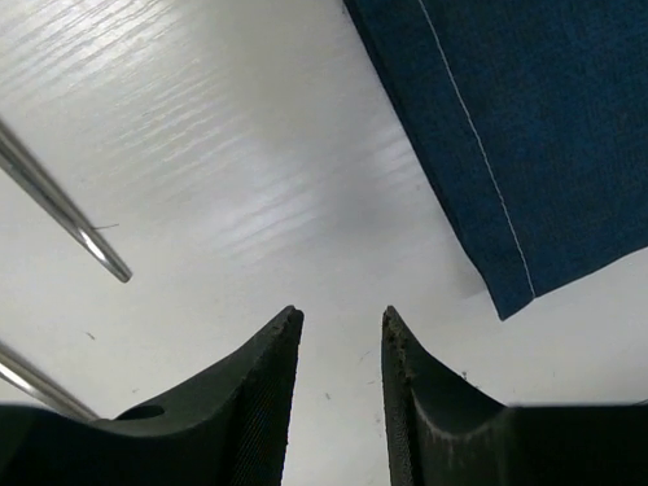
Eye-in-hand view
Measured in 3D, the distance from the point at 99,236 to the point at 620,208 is 21 cm.
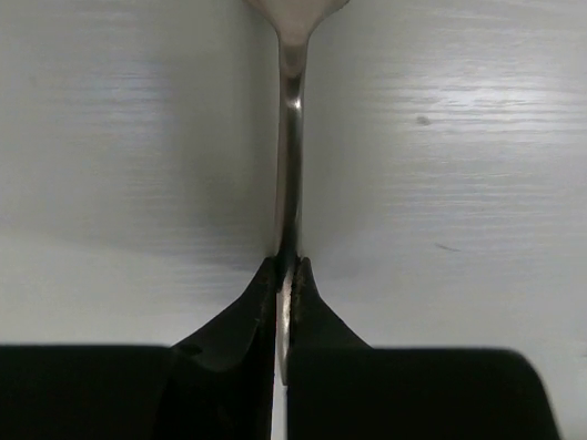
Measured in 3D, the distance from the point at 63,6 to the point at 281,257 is 9 cm.
